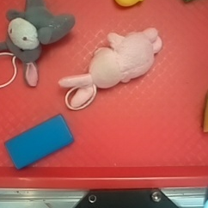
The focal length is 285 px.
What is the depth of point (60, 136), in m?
0.261
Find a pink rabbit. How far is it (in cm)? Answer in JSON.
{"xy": [119, 64], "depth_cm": 25.4}
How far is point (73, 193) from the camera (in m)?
0.271
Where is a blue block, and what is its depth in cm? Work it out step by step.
Location: (39, 142)
Edge pixels: (10, 156), (68, 127)
Size in the image = sqrt((68 - 10)**2 + (156 - 127)**2) = 65 px
Real size ~ 5.9 cm
Distance = focal length * real size / size in the image = 285 * 5.9 / 65 = 25.9 cm
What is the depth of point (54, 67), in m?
0.279
